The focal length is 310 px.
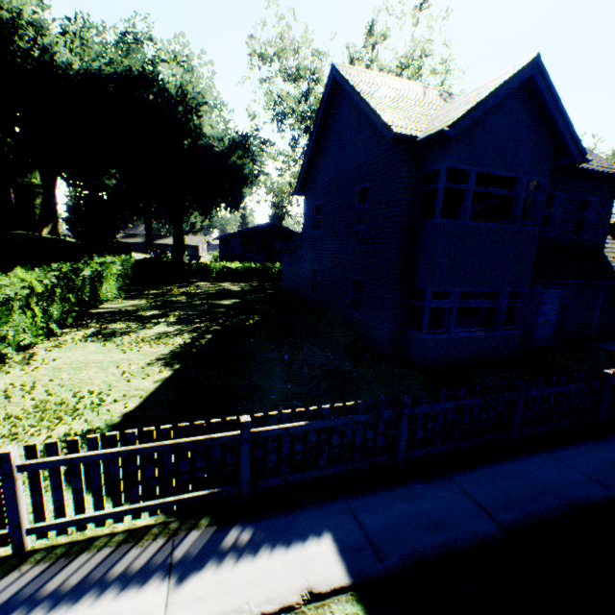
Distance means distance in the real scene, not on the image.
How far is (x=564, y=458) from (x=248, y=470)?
550 cm

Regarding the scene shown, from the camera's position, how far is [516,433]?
5.79m

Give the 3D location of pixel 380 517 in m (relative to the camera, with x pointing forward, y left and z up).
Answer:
(4.05, -0.96, -2.77)

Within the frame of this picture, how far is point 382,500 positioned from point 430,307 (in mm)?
6271

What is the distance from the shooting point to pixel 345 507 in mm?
4176

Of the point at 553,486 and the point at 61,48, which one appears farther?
the point at 61,48

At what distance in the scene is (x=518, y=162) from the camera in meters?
9.36

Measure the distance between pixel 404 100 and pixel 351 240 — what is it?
553 centimetres

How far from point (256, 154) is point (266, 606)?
119 feet

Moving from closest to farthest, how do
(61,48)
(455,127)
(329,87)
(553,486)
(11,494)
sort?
(11,494) → (553,486) → (455,127) → (329,87) → (61,48)

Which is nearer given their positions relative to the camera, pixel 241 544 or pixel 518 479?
pixel 241 544

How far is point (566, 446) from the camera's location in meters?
5.79

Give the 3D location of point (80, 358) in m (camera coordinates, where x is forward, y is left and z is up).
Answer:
(9.25, 6.84, -1.55)

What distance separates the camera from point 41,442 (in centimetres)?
531

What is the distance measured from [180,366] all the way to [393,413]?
6.58 m

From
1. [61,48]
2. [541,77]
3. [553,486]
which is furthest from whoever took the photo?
[61,48]

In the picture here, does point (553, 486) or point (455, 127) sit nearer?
point (553, 486)

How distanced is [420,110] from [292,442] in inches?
471

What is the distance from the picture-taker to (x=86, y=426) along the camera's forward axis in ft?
19.4

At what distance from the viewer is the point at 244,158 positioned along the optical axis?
33156 mm

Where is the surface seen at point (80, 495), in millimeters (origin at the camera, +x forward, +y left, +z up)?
(3625, 2679, -2215)

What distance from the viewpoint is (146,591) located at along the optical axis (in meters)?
3.07

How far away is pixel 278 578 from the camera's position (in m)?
3.25
